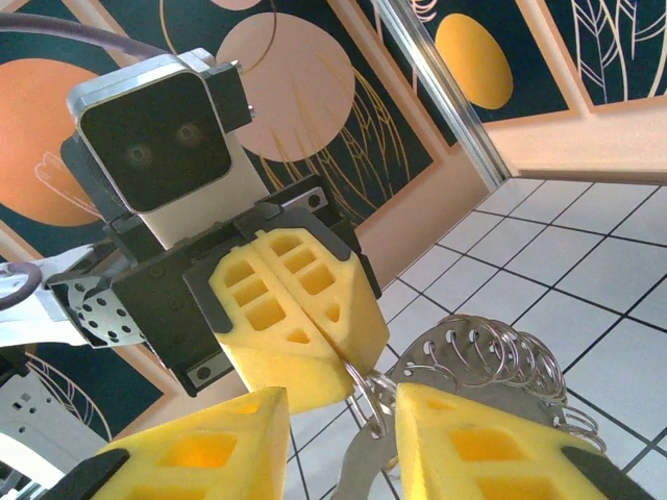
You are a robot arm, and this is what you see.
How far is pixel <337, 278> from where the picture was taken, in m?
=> 0.128 m.
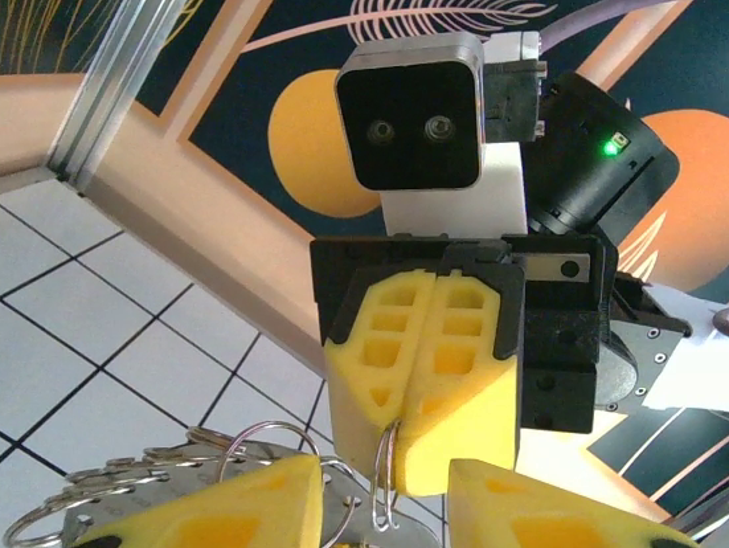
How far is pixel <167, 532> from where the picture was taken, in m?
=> 0.065 m.
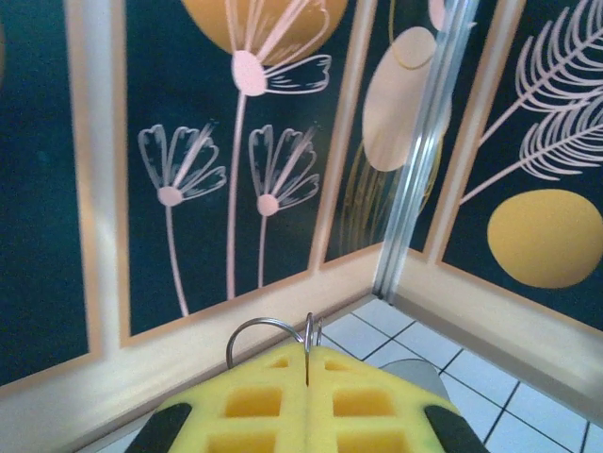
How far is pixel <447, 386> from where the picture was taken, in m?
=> 0.592 m.
